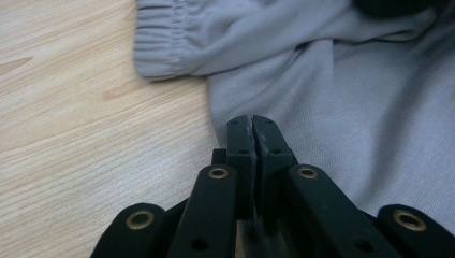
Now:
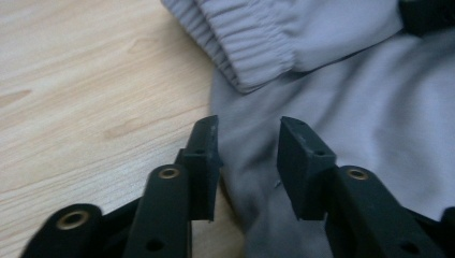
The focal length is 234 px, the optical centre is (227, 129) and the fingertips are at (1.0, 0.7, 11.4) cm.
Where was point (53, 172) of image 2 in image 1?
[55, 130]
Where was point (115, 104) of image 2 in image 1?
[113, 68]
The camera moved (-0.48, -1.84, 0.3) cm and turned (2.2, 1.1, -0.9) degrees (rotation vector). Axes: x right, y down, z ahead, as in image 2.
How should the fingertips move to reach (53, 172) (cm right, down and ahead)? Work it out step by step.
Match in image 1: (55, 130)
Lens distortion: small
Corrected for the turn = (55, 130) rotated by (-2.2, -1.1, 0.9) degrees = (48, 136)
Shift in y = 136 - 172 = -36 px
Pixels from centre = 136 - 129 = 7 px
Depth = (focal length * move down - pixels from centre * move ahead) / shift = (234 * (-1.84) - 7 * 0.3) / (-36) = (-430.56 - 2.1) / (-36) = -432.66 / (-36) = 12.0 cm
Right of the camera ≈ -9.1 cm
Down from the camera ≈ 2.2 cm
Offset = (right, down, depth) - fingertips = (-9.1, 2.2, 12.0) - (1.0, 0.7, 11.4) = (-10.1, 1.5, 0.6) cm
Between the fingers? no
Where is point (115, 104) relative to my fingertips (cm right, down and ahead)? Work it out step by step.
Match in image 1: (113, 68)
Lens distortion: small
Corrected for the turn = (113, 68) rotated by (-2.2, -1.1, 0.9) degrees = (109, 75)
Shift in y = 75 - 104 = -29 px
Pixels from centre = 75 - 129 = -54 px
Depth = (focal length * move down - pixels from centre * move ahead) / shift = (234 * (-1.84) - (-54) * 0.3) / (-29) = (-430.56 - (-16.2)) / (-29) = -414.36 / (-29) = 14.3 cm
Right of the camera = (x - centre x) * depth / focal length = (115 - 227) * 14.3 / 234 = -6.8 cm
Down from the camera = (y - centre y) * depth / focal length = (104 - 129) * 14.3 / 234 = -1.5 cm
Offset = (right, down, depth) - fingertips = (-6.8, -1.5, 14.3) - (1.0, 0.7, 11.4) = (-7.8, -2.2, 2.9) cm
Between the fingers? no
